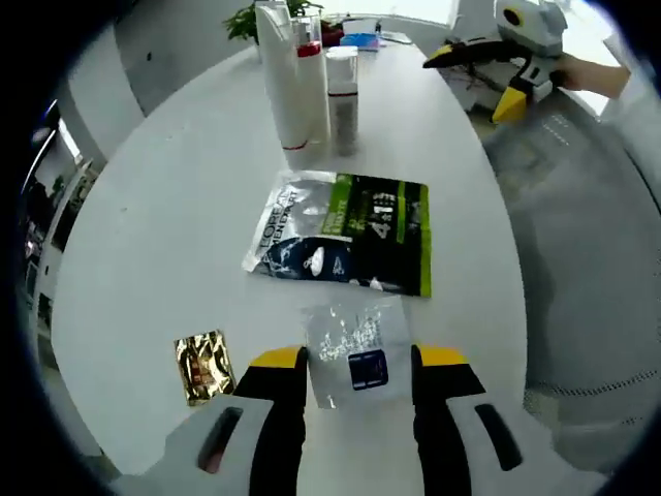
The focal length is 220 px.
What's the camera depth reading for the point at 345,259?
A) 88 millimeters
B) 44 millimeters
C) 176 millimeters
D) 351 millimeters
Answer:
C)
What's the camera depth reading for the gold sachet at 203,366?
A) 138 millimeters
B) 63 millimeters
C) 29 millimeters
Answer:
A)
What's the camera depth reading for the point at 493,244?
A) 98 millimeters
B) 350 millimeters
C) 52 millimeters
D) 185 millimeters
Answer:
D)
What's the camera depth reading for the point at 334,268?
A) 362 millimeters
B) 173 millimeters
C) 83 millimeters
D) 39 millimeters
Answer:
B)
What's the camera depth reading for the point at 354,195?
A) 98 millimeters
B) 205 millimeters
Answer:
B)
What's the camera depth reading for the point at 390,78?
A) 754 millimeters
B) 364 millimeters
C) 1558 millimeters
Answer:
B)
Compute the depth of the point at 369,76 in camera coordinates.
A) 242 millimeters
B) 827 millimeters
C) 365 millimeters
D) 549 millimeters
Answer:
C)
Report the depth value at the point at 322,396.
A) 164 millimeters
B) 110 millimeters
C) 245 millimeters
Answer:
B)
